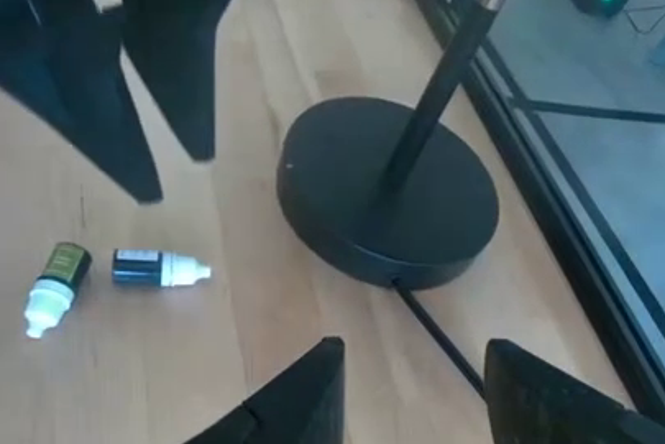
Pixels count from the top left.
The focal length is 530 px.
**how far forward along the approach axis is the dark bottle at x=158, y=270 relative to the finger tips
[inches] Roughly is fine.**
That'd be 6 in.

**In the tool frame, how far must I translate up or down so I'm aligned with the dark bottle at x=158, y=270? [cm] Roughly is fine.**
It's 3 cm down in the gripper's frame.

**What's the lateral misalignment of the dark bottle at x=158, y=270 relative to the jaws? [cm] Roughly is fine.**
Probably 11 cm left.

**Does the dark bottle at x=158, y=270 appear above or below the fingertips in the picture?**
In the picture, the dark bottle at x=158, y=270 is above the fingertips.

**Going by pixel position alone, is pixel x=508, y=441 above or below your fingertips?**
In the photo, pixel x=508, y=441 is below the fingertips.

